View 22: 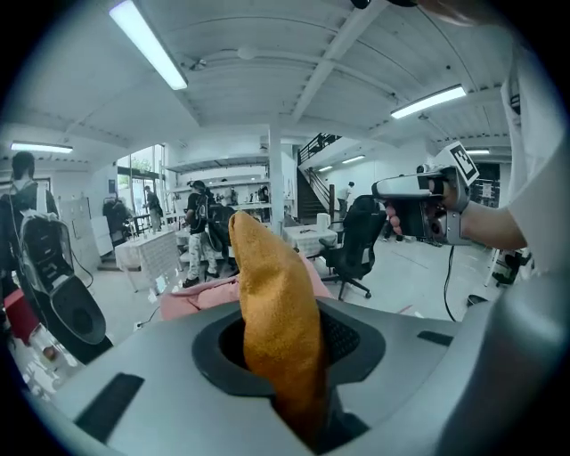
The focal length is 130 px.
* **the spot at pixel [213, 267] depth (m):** 1.94
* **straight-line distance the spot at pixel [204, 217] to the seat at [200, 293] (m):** 1.50
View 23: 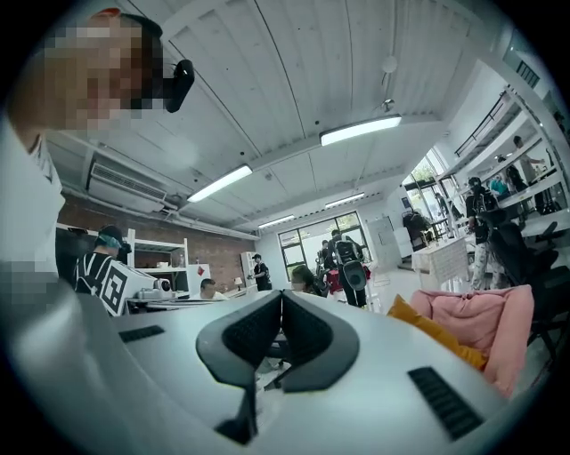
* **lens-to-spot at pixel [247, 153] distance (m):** 1.89
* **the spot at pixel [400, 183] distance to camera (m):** 3.50
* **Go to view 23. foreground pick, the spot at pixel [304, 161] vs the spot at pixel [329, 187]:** spot at pixel [304, 161]
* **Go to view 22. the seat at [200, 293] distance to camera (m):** 0.42
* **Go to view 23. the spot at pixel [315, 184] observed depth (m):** 3.25
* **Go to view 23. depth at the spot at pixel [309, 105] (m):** 1.32
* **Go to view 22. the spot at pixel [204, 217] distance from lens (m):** 1.64
